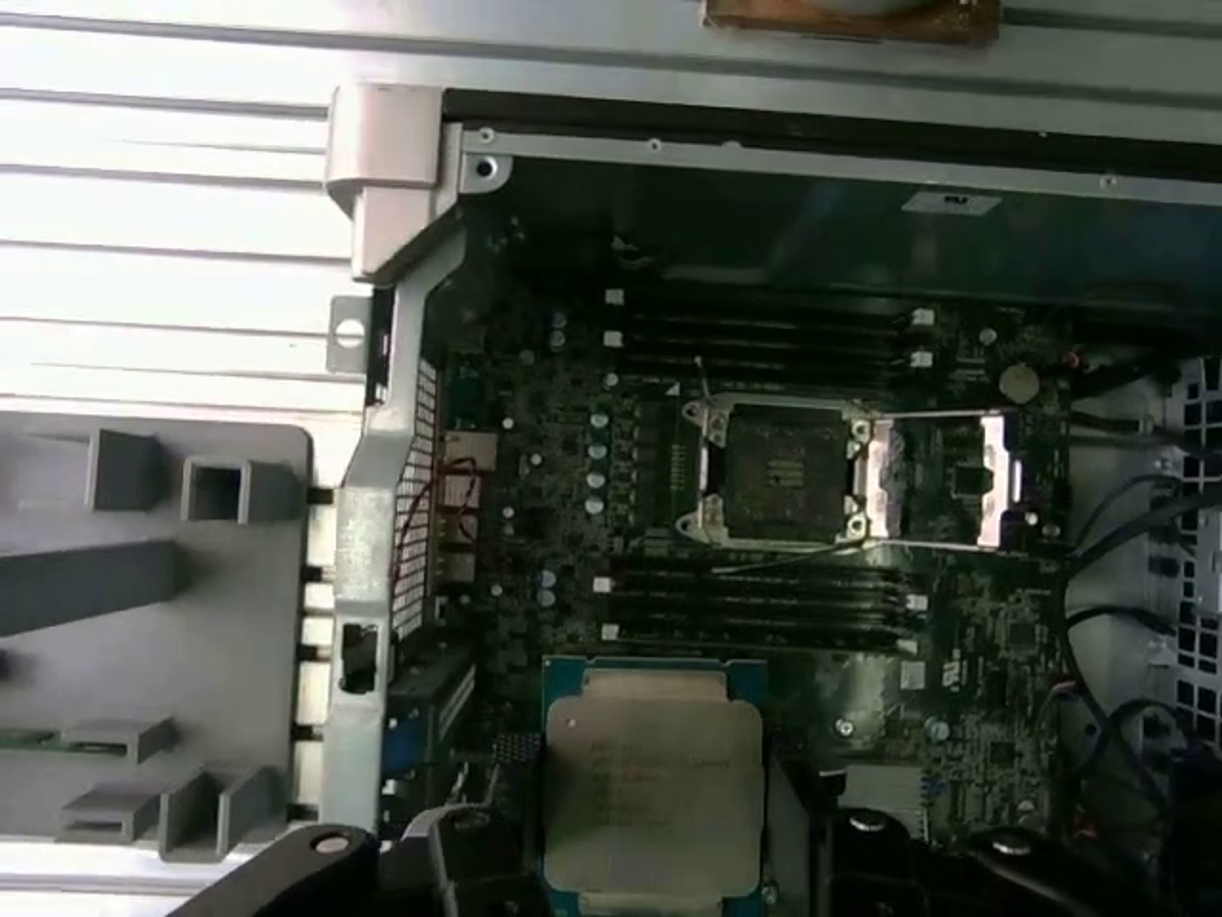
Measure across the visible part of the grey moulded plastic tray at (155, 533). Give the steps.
Actual size: about 19.9 cm
Opposite edges: (136, 838), (156, 421)
Apparent size = sqrt((156 - 136)^2 + (838 - 421)^2) = 417 px
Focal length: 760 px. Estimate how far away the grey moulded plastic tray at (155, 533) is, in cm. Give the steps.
Distance = focal length * actual size / apparent size = 760 * 19.9 / 417 = 36.3 cm
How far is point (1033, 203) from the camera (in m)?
0.238
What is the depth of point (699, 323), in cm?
36.9
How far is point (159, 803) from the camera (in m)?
0.365
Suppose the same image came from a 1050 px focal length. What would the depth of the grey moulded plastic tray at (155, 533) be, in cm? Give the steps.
Distance = focal length * actual size / apparent size = 1050 * 19.9 / 417 = 50.1 cm
